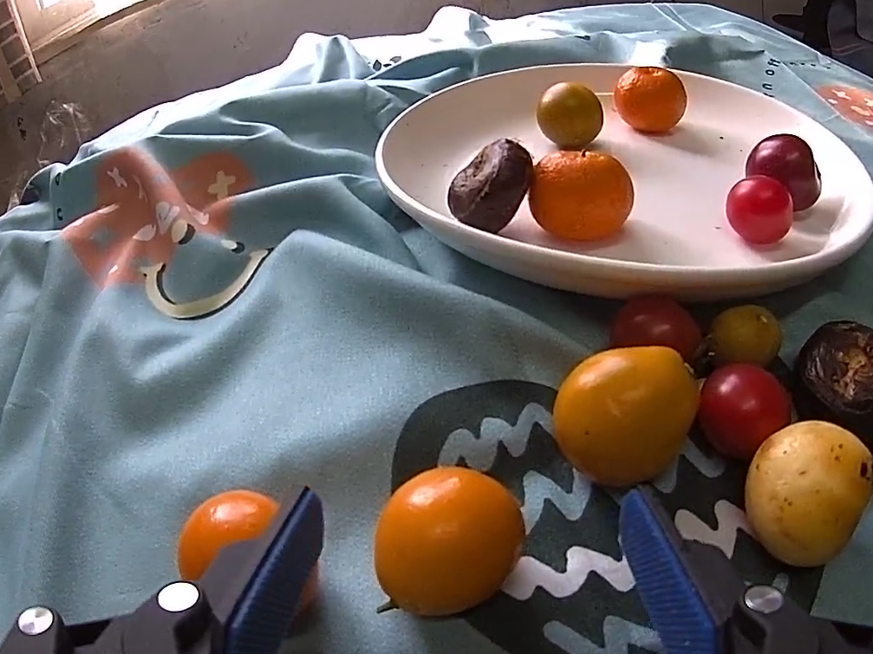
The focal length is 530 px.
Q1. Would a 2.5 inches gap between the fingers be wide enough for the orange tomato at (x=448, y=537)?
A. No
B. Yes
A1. B

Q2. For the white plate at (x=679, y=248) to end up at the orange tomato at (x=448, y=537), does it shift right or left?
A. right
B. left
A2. B

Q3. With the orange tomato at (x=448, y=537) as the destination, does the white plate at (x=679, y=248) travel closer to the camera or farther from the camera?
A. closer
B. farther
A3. A

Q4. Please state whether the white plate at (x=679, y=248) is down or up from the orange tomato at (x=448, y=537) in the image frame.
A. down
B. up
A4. B

